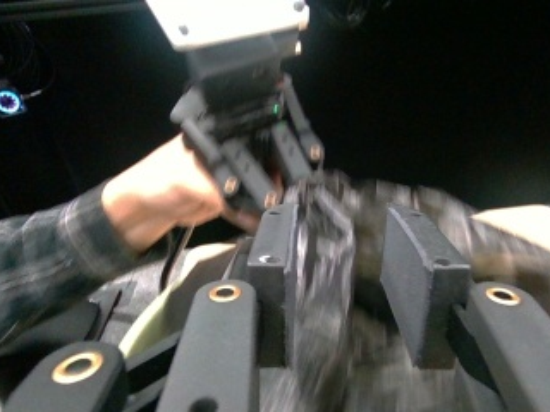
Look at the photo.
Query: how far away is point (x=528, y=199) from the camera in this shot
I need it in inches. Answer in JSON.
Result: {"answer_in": 54.1}
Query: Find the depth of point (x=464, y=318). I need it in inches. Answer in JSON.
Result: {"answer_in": 2.6}
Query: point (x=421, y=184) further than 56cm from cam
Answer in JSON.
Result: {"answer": true}
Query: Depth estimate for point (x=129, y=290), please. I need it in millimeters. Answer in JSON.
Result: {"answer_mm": 1609}
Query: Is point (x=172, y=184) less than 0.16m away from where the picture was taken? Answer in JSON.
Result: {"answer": false}
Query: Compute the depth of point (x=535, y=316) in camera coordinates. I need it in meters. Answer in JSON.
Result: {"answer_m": 0.059}
